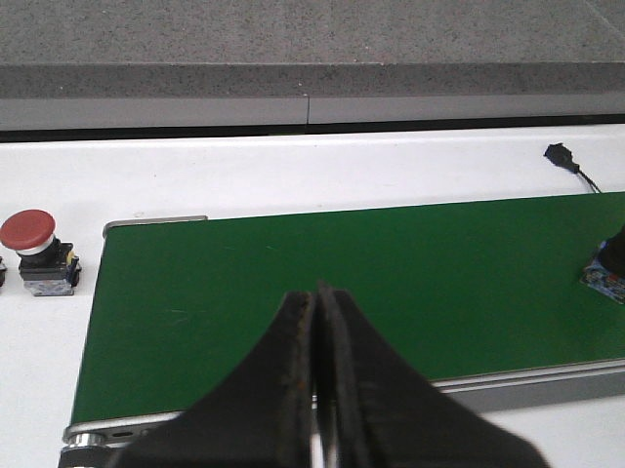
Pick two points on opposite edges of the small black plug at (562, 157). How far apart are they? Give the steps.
Real size ≈ 4.3 cm
Edges: (549, 146), (578, 171)
Apparent size = √((578 − 549)² + (171 − 146)²) = 38 px
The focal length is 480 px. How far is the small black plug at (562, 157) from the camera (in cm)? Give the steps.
Distance from the camera = focal length × real size ÷ apparent size = 480 × 4.3 ÷ 38 = 54.3 cm
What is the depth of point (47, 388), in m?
0.36
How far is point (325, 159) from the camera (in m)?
0.54
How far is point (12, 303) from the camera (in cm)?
40.2
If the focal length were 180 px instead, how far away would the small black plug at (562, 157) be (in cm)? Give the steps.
Distance from the camera = focal length × real size ÷ apparent size = 180 × 4.3 ÷ 38 = 20.4 cm
